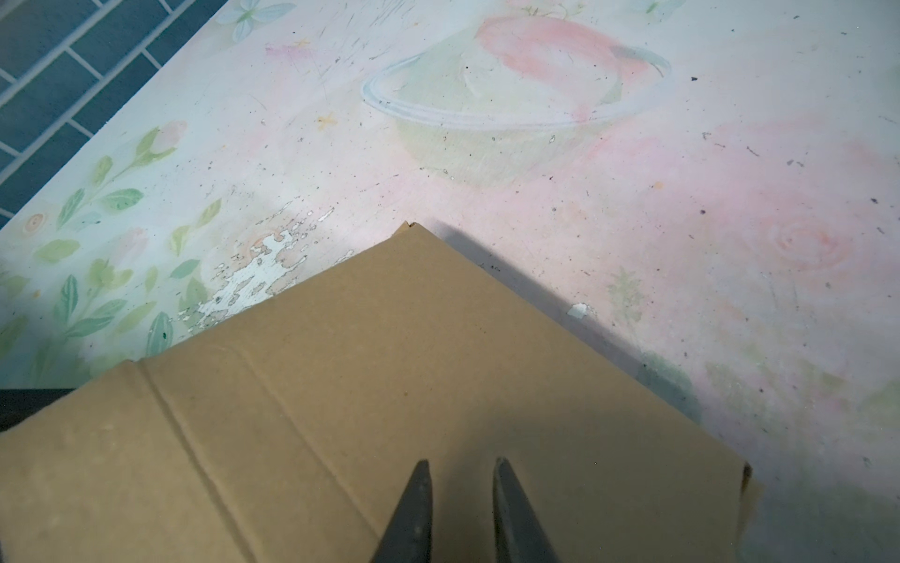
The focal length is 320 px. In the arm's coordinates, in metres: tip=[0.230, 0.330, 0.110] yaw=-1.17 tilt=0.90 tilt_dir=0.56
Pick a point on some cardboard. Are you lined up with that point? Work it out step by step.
Cardboard: pixel (245, 446)
Spot straight below the gripper: (466, 471)
Offset right in the image ≈ -0.079 m
Offset up in the image ≈ 0.008 m
Image right, in the arm's axes = (cos(yaw), sin(yaw)) = (cos(-1.17), sin(-1.17)) = (0.390, -0.921)
Image up, in the arm's axes = (-sin(yaw), cos(yaw)) = (0.921, 0.390)
Move = offset right × image right + offset up × image up = -0.079 × (0.390, -0.921) + 0.008 × (0.921, 0.390) = (-0.023, 0.076) m
Goal = tip + move = (0.230, 0.330) + (-0.023, 0.076) = (0.207, 0.406) m
Distance to move = √((-0.023)² + 0.076²) = 0.079 m
Lined up (within 0.02 m)? 0.079 ≥ 0.02, so no
